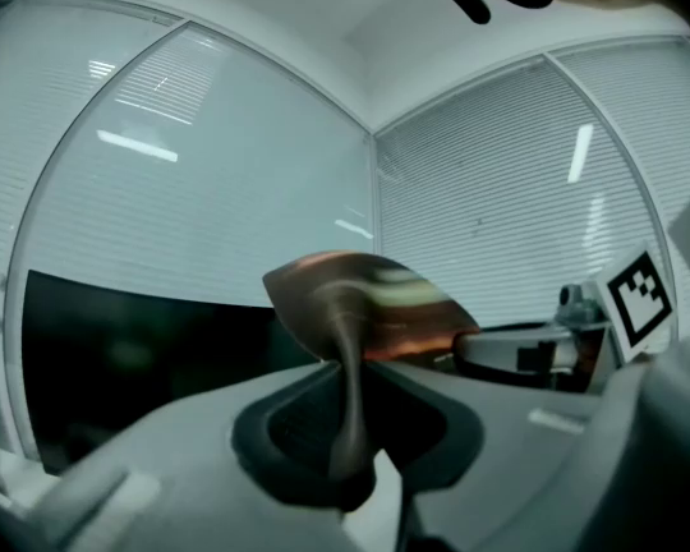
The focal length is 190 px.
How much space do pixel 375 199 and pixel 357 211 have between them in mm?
173

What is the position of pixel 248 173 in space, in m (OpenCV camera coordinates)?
(-0.294, -0.313, 0.505)

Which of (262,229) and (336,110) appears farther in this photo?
(336,110)

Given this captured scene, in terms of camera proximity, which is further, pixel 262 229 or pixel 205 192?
pixel 262 229

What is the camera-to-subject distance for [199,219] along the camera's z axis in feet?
1.325

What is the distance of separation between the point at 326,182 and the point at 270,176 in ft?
0.838

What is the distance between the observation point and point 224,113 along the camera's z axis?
17.45 inches

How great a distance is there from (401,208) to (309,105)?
0.676m

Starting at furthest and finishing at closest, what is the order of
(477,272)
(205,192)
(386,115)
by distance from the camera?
(386,115)
(477,272)
(205,192)

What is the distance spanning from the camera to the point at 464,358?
5.74 inches

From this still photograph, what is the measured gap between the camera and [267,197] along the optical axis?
1.796 ft

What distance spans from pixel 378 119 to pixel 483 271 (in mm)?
1090

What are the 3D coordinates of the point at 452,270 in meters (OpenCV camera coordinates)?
(0.406, -0.020, 0.673)

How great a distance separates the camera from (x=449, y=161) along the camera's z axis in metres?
0.715

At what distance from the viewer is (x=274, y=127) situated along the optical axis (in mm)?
578

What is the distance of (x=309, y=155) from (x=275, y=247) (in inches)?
16.94

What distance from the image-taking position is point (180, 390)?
0.229 metres

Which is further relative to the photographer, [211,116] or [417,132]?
[417,132]

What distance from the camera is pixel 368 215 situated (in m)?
0.919

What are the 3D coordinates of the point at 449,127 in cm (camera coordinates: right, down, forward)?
(50.3, -70.8, 71.4)

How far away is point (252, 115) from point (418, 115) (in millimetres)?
867

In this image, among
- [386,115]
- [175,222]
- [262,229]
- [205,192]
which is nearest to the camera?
[175,222]

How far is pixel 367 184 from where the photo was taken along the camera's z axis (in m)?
0.956
